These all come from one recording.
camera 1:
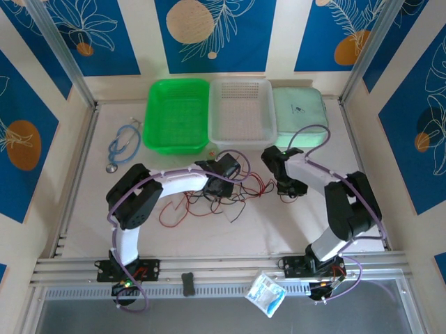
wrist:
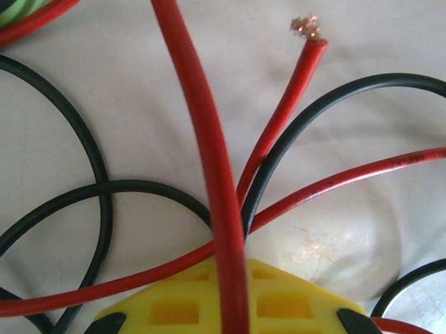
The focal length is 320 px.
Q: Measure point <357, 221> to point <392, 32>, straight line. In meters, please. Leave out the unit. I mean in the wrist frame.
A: 0.059
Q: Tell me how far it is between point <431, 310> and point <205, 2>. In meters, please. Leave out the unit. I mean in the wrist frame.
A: 0.124
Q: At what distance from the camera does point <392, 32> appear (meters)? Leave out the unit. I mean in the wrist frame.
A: 0.095
